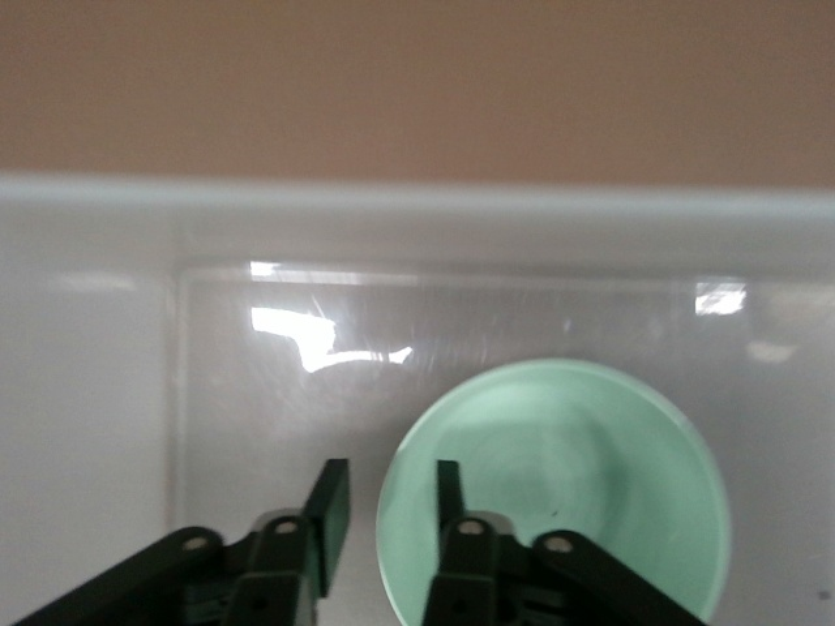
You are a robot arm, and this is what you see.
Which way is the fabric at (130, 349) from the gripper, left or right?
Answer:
No fabric in view, so I can't say.
